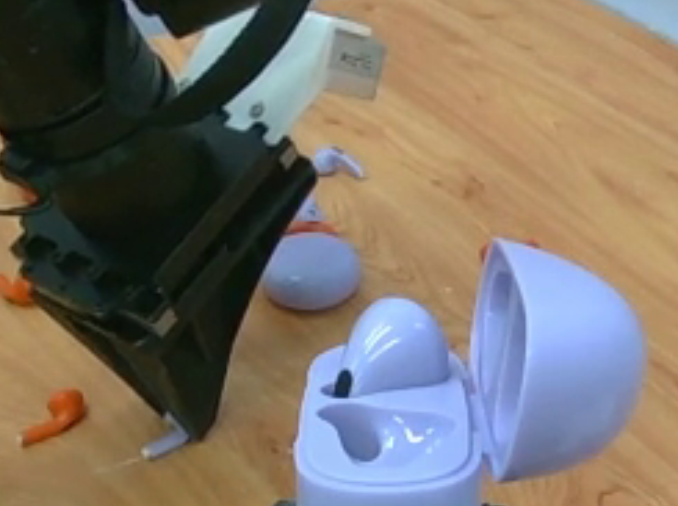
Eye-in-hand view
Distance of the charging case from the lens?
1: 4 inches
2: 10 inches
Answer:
1
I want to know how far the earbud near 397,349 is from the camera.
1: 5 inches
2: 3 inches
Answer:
1
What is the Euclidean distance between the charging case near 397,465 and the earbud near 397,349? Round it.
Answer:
1 inch.
